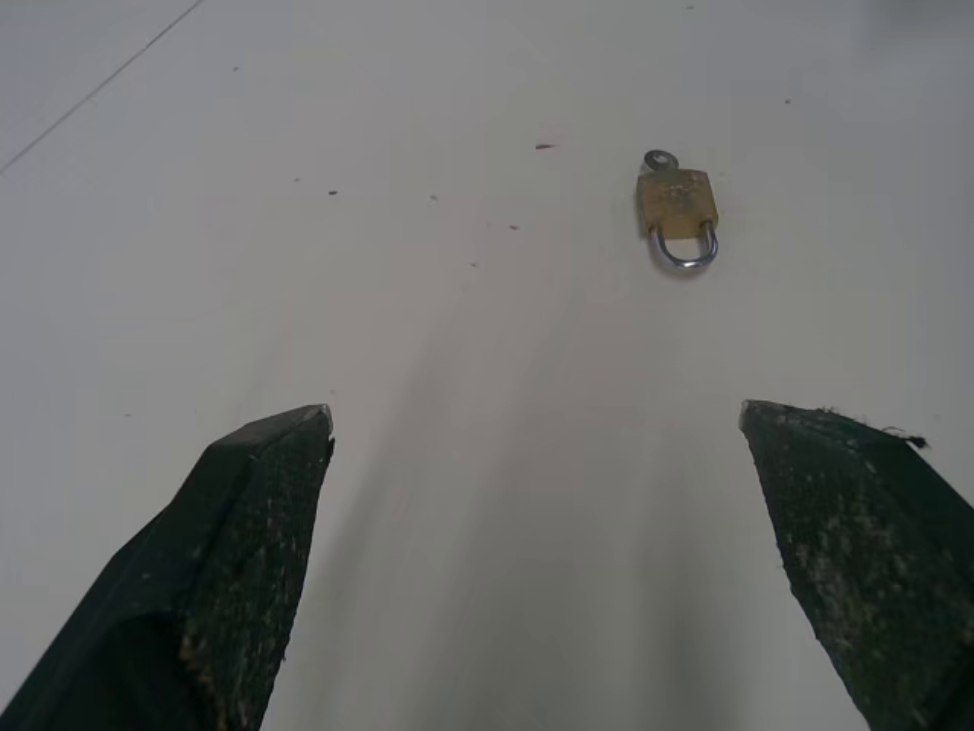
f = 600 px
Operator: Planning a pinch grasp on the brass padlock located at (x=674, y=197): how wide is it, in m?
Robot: 0.023m
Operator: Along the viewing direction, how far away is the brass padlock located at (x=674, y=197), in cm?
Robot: 19.7cm
